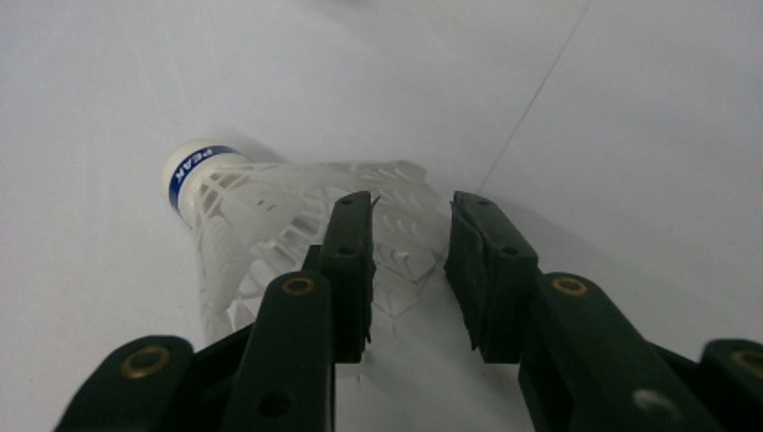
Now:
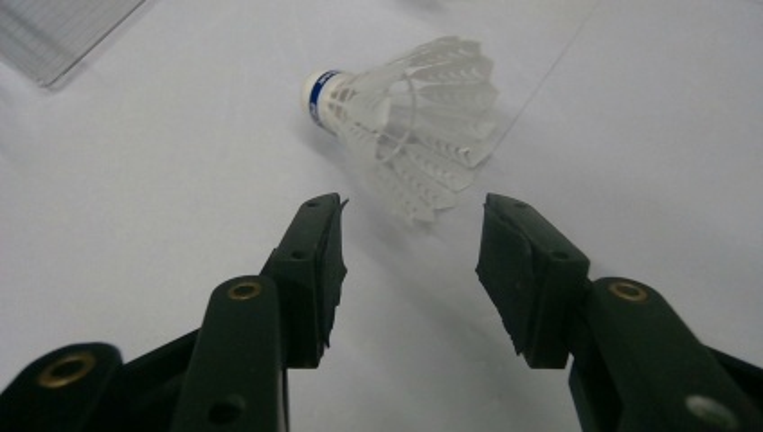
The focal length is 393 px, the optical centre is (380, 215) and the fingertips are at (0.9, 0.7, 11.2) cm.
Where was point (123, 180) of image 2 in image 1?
out of view
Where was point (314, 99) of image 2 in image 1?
[175, 186]
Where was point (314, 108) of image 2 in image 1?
[174, 197]
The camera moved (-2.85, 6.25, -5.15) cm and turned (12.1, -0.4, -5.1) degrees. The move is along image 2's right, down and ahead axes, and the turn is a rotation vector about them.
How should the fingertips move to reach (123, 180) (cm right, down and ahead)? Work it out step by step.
Same point in image 1: out of view, so can't triangulate
Depth by eye ≈ 19.4 cm
Right of the camera ≈ -12.9 cm
Down from the camera ≈ -1.7 cm
From the fingertips = (right, down, depth) - fingertips = (-12.9, -1.7, 19.4) - (0.9, 0.7, 11.2) = (-13.8, -2.4, 8.2) cm
Between the fingers? no
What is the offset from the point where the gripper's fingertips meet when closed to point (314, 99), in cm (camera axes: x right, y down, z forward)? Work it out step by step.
Same point in image 1: (175, 186)
Lens distortion: small
Corrected for the turn = (175, 186) rotated by (-12.1, 0.4, 5.1) degrees = (178, 251)
Disparity in y = 251 - 99 = 152 px
Pixels from centre = 251 - 215 = 36 px
Depth = (focal length × move down - pixels from centre × move ahead) / disparity = (393 × 6.25 - 36 × (-5.15)) / 152 = (2456.25 - (-185.4)) / 152 = 2641.65 / 152 = 17.4 cm
Right of the camera = (x - centre x) × depth / focal length = (314 - 380) × 17.4 / 393 = -2.9 cm
Down from the camera = (y - centre y) × depth / focal length = (99 - 215) × 17.4 / 393 = -5.1 cm
From the fingertips = (right, down, depth) - fingertips = (-2.9, -5.1, 17.4) - (0.9, 0.7, 11.2) = (-3.8, -5.8, 6.2) cm
Between the fingers? no
